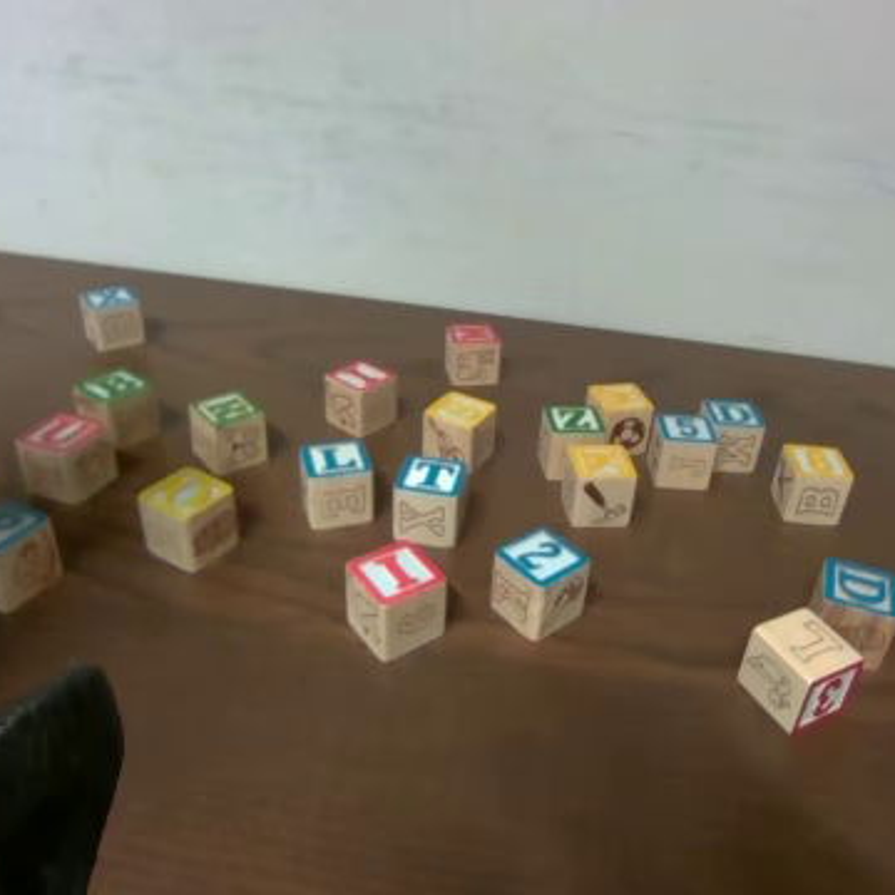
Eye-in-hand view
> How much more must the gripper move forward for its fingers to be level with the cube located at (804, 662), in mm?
166
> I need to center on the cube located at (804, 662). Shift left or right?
right
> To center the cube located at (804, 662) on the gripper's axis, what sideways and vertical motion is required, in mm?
105 right, 125 down
